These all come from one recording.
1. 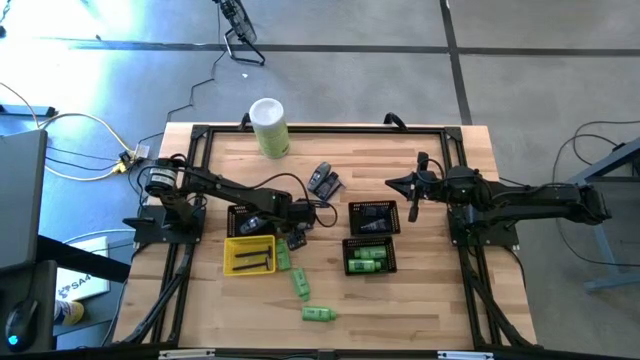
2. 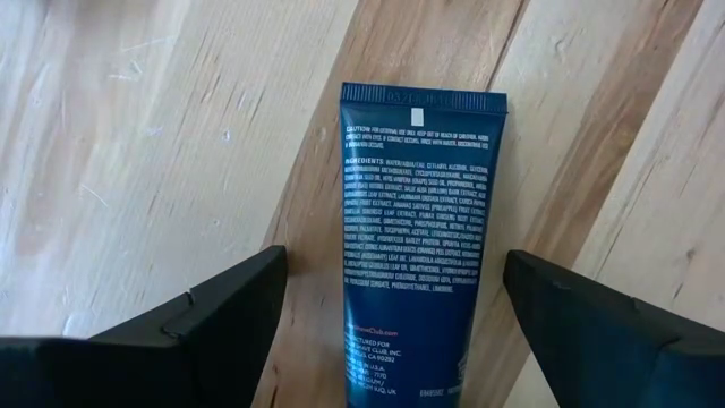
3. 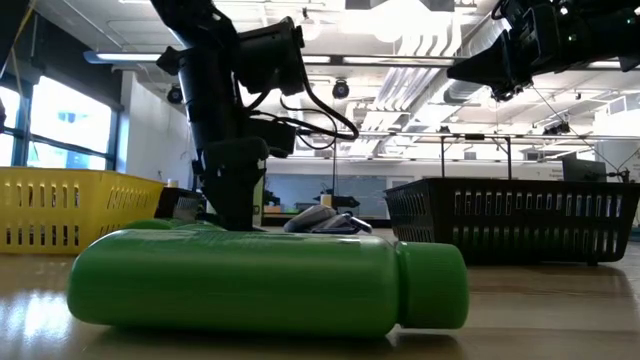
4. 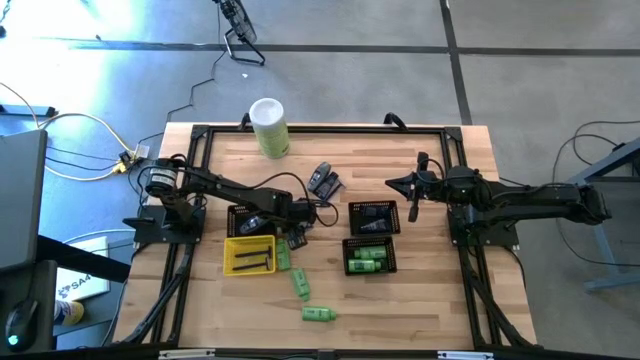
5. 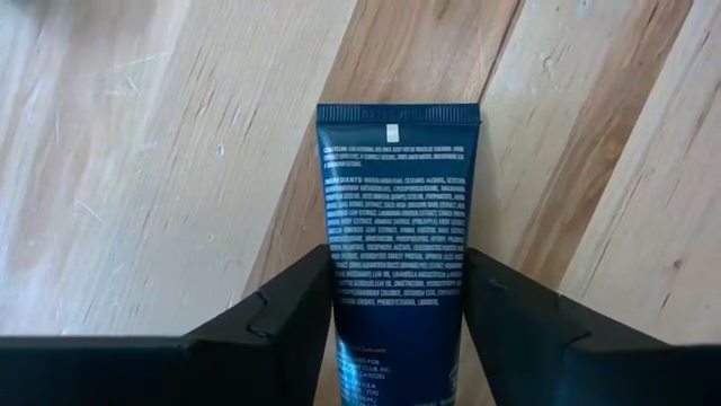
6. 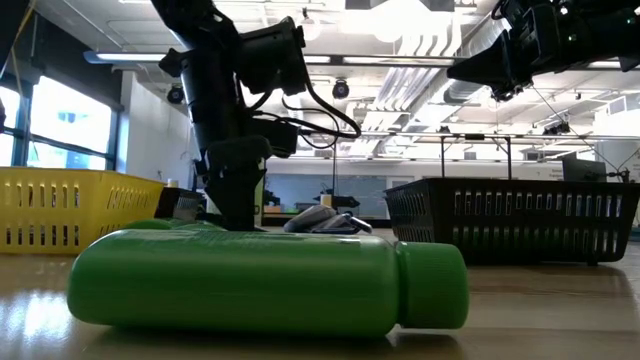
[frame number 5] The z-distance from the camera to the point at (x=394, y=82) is 10.1 cm.
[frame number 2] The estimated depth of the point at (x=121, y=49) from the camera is 10.2 cm.
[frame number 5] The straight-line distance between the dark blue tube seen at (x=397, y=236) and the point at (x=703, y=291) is 9.9 cm.
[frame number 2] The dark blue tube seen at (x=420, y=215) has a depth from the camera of 9.1 cm.
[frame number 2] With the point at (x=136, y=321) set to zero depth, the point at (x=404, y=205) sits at 2.8 cm.
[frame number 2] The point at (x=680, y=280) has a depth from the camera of 10.8 cm.
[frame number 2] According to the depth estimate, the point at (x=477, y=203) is 9.3 cm from the camera.
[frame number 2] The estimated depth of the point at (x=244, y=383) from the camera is 7.8 cm.
